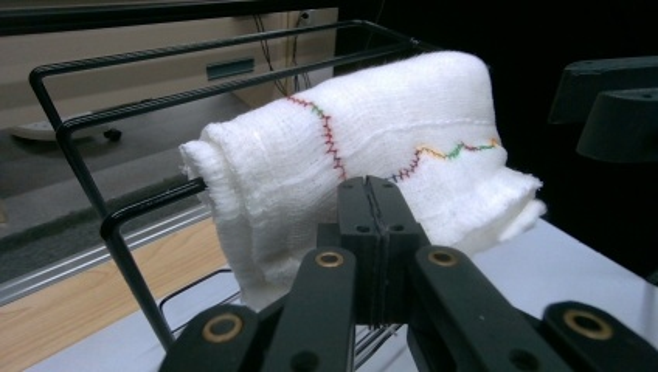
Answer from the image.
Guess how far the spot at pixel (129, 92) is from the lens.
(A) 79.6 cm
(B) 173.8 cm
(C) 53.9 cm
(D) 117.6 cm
D
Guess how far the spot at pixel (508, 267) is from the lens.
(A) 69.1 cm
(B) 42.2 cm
B
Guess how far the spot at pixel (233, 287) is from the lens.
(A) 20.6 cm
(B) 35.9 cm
B
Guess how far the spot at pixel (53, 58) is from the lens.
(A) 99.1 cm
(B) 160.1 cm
A
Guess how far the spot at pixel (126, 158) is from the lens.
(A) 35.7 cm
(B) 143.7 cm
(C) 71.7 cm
B
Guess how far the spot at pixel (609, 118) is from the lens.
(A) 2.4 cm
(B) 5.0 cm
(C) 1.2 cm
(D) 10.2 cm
D
